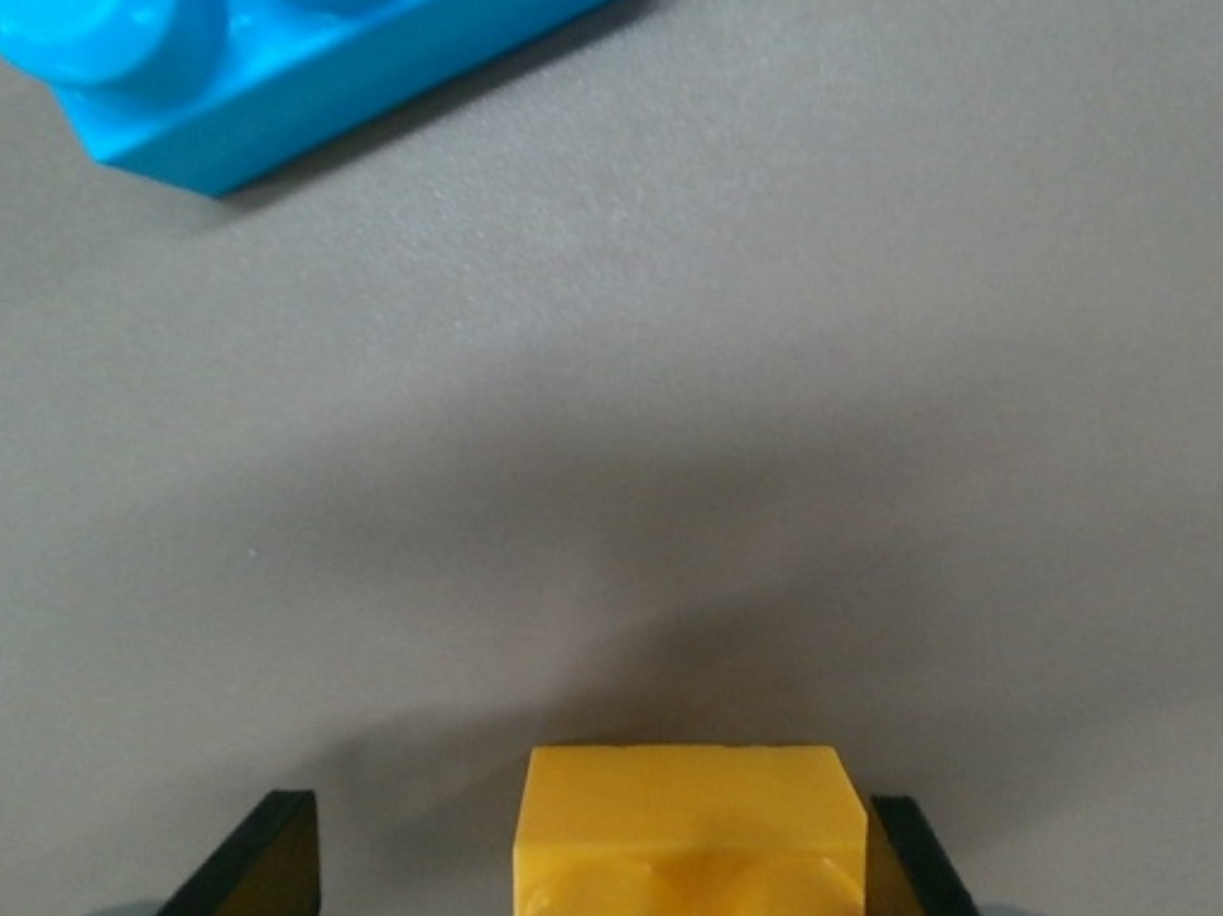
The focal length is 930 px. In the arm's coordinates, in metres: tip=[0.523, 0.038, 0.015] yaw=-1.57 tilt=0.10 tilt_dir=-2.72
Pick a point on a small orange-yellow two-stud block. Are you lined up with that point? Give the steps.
Small orange-yellow two-stud block: pixel (691, 888)
Spot straight below the gripper: (596, 815)
Gap right in the picture: about 0.015 m
Gap up in the picture: about -0.004 m
Picture right, in the arm's axes = (cos(yaw), sin(yaw)) = (cos(-1.57), sin(-1.57)) = (0.001, -1.000)
Picture up, in the arm's axes = (-sin(yaw), cos(yaw)) = (1.000, 0.001)
Move = gap right * picture right + gap up * picture up = 0.015 * (0.001, -1.000) + (-0.004) * (1.000, 0.001) = (-0.004, -0.015) m
Target = tip + move = (0.523, 0.038) + (-0.004, -0.015) = (0.519, 0.023) m
Distance to move = sqrt((-0.004)^2 + (-0.015)^2) = 0.016 m
Lined up (within 0.02 m)? 0.016 < 0.02, so yes
